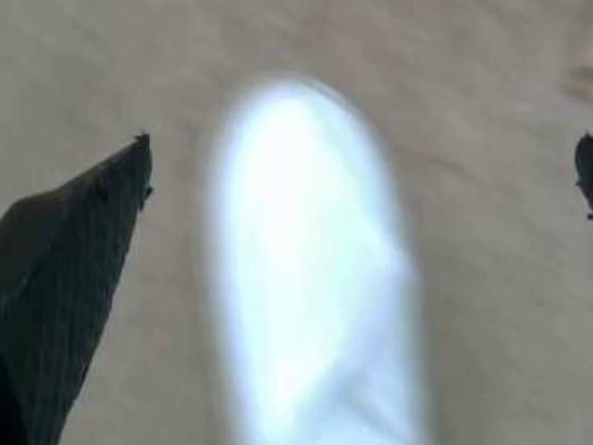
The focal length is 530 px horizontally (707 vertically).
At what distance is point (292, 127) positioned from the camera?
264 mm

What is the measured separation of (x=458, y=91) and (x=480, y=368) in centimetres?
14.2

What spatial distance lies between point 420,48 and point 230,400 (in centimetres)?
21.7

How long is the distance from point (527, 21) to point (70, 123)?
324 millimetres

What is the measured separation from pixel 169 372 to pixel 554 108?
0.29 meters

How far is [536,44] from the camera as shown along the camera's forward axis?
14.80 inches

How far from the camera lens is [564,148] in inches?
13.72

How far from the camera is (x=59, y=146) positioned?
0.29 meters

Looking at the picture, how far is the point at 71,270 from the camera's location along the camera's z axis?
92 mm

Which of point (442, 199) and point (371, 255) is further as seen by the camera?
point (442, 199)

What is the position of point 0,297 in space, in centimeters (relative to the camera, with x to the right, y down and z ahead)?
(-4.2, 0.8, 7.7)

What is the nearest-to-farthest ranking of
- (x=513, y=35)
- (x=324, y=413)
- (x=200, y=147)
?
(x=324, y=413), (x=200, y=147), (x=513, y=35)

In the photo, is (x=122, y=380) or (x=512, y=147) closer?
(x=122, y=380)

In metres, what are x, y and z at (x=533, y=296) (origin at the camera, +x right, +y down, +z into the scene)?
(0.142, 0.033, 0.308)

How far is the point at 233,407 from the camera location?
0.801ft

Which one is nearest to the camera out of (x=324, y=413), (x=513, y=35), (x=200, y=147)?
(x=324, y=413)

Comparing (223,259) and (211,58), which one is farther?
(211,58)

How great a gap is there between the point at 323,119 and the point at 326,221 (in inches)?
2.00

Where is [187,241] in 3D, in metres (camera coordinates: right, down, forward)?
(-0.058, 0.007, 0.285)

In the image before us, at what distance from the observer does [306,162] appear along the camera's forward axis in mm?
255

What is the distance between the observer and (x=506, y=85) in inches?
14.08

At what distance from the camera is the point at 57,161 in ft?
0.94

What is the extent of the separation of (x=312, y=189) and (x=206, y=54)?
0.12 m
